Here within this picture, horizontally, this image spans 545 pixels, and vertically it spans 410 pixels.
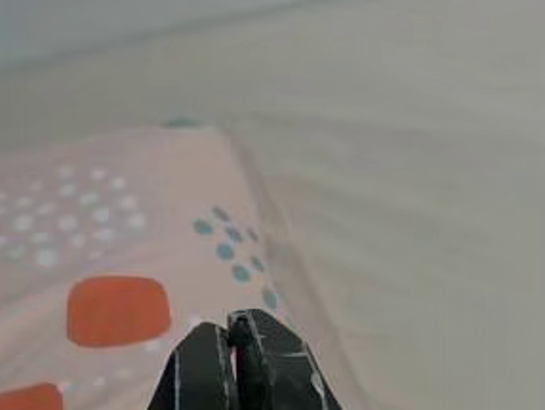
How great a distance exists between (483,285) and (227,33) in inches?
17.16

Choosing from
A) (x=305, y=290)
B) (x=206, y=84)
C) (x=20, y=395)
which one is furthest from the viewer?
(x=206, y=84)

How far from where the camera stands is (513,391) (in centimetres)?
50.4

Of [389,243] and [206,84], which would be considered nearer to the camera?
[389,243]

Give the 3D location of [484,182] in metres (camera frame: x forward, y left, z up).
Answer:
(0.666, -0.170, 0.018)

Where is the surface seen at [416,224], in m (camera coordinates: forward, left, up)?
(0.633, -0.111, -0.016)

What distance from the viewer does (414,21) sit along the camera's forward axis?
34.11 inches

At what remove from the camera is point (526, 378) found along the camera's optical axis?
51.1cm

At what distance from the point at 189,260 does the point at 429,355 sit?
17.6 cm

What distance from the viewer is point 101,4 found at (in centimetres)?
85.5

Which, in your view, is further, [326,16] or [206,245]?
[326,16]

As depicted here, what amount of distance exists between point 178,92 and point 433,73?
250 millimetres

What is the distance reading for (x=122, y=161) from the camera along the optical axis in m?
0.566

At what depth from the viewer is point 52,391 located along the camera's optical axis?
0.379 m

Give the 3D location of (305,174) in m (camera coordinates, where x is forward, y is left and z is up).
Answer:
(0.696, -0.028, 0.026)

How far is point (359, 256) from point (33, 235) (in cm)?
25.0

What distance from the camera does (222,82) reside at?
0.807m

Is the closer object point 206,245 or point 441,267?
point 206,245

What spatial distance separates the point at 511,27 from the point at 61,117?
465 millimetres

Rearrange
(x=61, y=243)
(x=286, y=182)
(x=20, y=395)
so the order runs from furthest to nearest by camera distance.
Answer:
(x=286, y=182)
(x=61, y=243)
(x=20, y=395)

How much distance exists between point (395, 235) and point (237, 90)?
25.6cm

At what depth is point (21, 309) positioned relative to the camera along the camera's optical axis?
430 mm

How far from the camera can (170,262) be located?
472 mm
